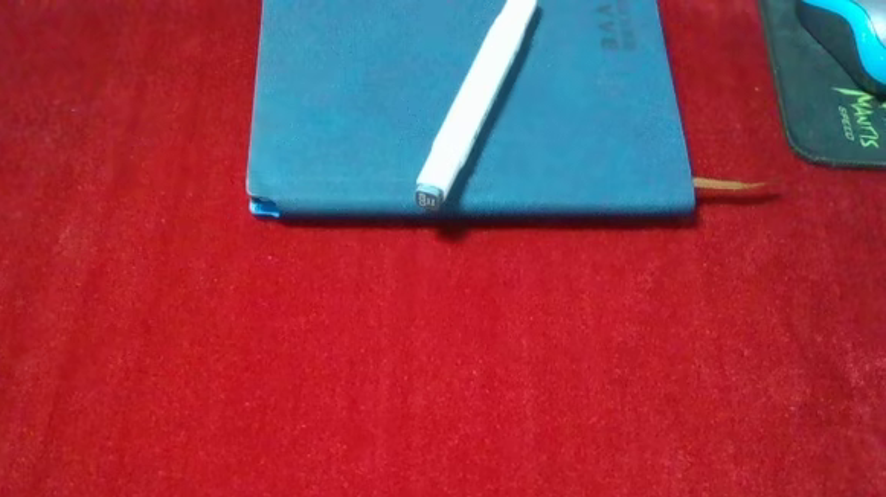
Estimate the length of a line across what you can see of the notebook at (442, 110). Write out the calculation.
Physical span: about 21.0 cm
Edges: (253, 110), (677, 110)
Span in pixels = 677 - 253 = 424 px
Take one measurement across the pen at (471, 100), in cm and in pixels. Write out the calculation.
Physical span: about 1.8 cm
Edges: (457, 93), (489, 109)
Span in pixels = sqrt((489 - 457)^2 + (109 - 93)^2) = 36 px
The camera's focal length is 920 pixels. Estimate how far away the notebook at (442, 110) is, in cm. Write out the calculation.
Distance from the camera = focal length * physical span / span in pixels = 920 * 21.0 / 424 = 45.6 cm
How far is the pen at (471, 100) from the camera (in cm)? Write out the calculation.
Distance from the camera = focal length * physical span / span in pixels = 920 * 1.8 / 36 = 46.0 cm
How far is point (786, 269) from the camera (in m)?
0.435
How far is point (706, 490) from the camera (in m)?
0.377
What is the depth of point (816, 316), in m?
0.422
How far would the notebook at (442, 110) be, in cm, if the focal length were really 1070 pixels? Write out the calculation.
Distance from the camera = focal length * physical span / span in pixels = 1070 * 21.0 / 424 = 53.0 cm
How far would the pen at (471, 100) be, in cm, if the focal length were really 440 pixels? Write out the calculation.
Distance from the camera = focal length * physical span / span in pixels = 440 * 1.8 / 36 = 22.0 cm
